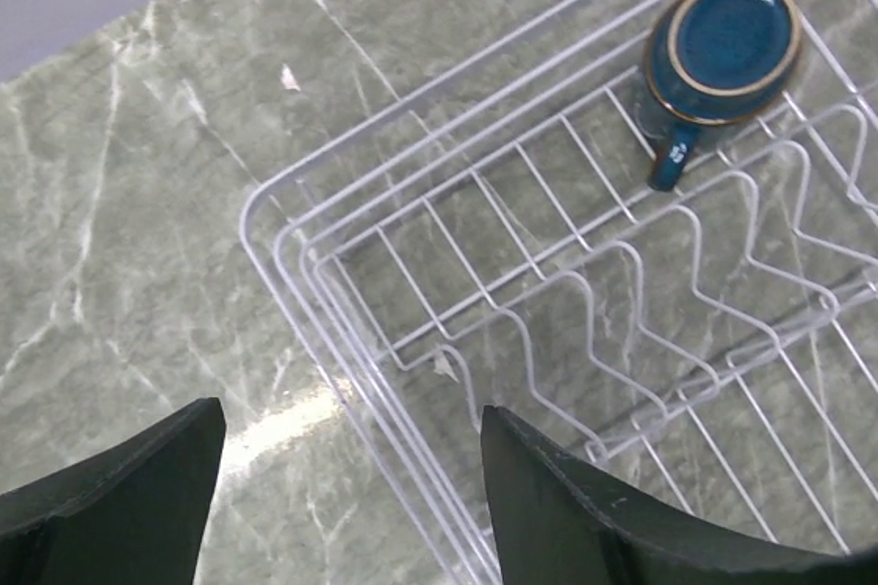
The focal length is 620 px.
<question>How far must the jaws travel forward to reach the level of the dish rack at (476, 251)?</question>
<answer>about 19.2 cm</answer>
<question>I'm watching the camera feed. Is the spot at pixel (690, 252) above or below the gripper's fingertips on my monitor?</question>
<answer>above</answer>
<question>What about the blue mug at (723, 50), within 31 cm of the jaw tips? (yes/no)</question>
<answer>yes</answer>
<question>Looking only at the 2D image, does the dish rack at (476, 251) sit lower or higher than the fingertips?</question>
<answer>higher</answer>
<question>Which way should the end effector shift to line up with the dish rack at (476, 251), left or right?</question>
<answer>right</answer>
